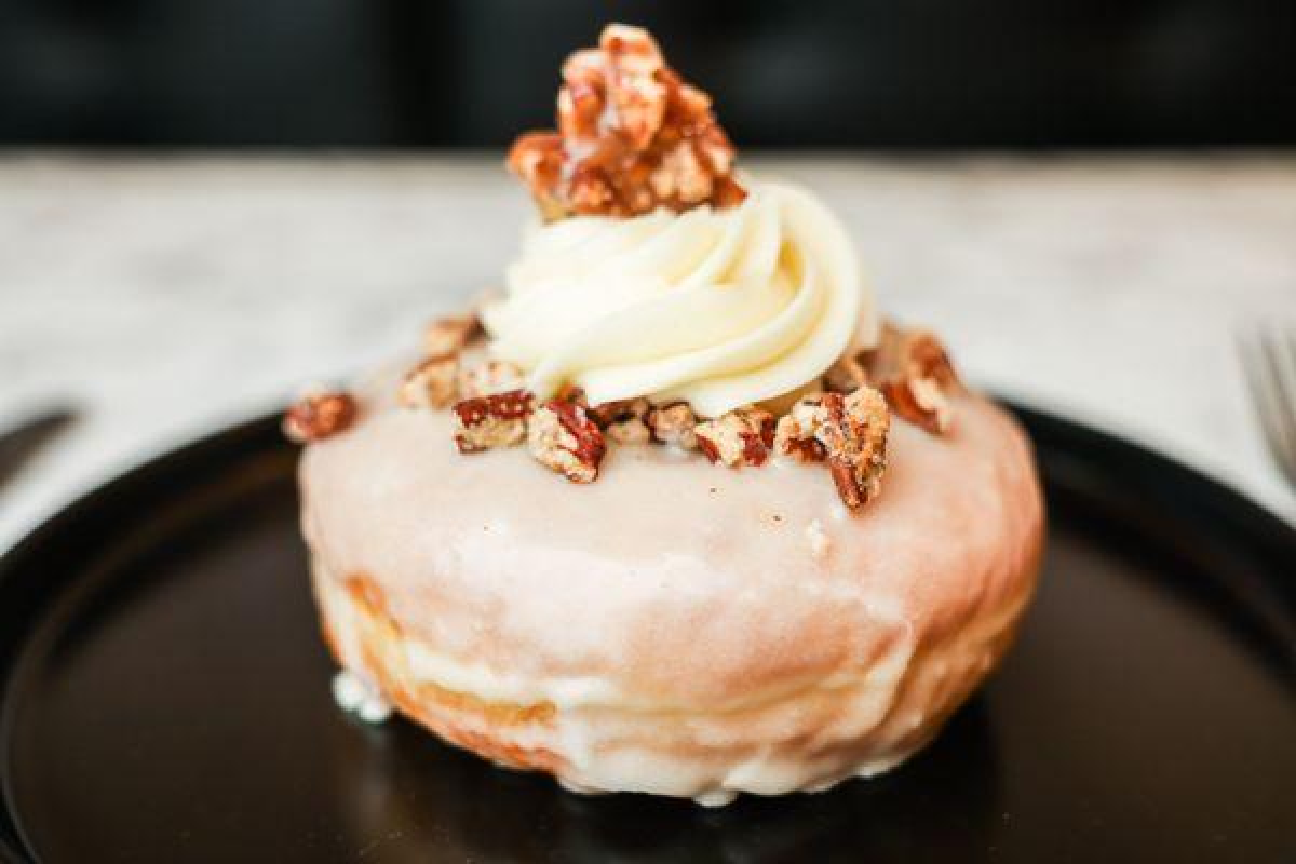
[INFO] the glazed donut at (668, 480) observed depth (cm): 24.5
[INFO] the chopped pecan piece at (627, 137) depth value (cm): 26.1
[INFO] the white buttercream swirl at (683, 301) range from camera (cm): 25.3
